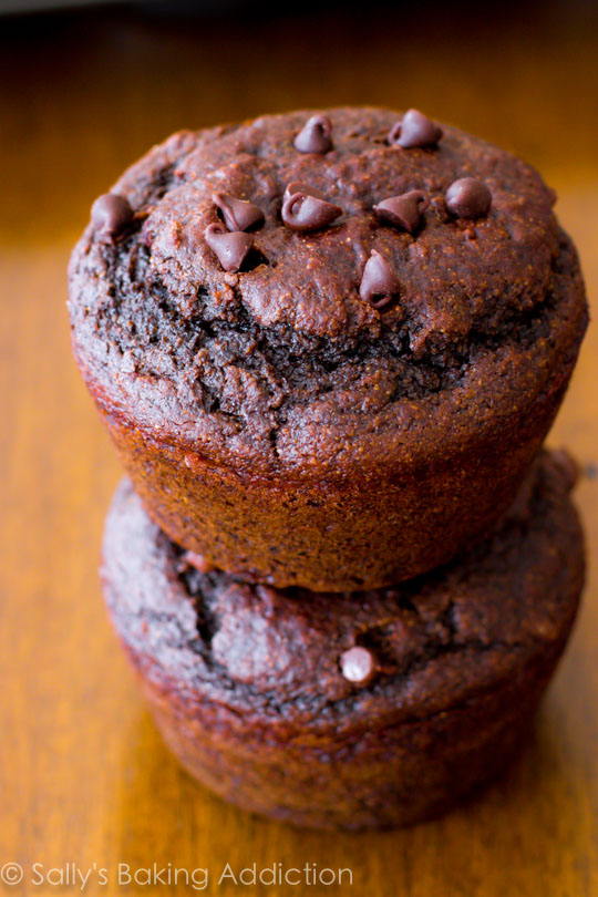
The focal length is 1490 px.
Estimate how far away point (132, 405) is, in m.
0.208
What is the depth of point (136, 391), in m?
0.207
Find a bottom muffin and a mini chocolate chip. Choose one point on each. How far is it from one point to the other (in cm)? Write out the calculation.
Bottom muffin: pixel (351, 667), depth ≈ 22.8 cm
Mini chocolate chip: pixel (378, 281), depth ≈ 20.2 cm
Offset across the image ≈ 5.6 cm
Depth offset = 22.8 − 20.2 = 2.6 cm
Total distance = √(offset across the image² + depth offset²) = √(5.6² + 2.6²) = 6.2 cm
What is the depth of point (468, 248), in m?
0.210
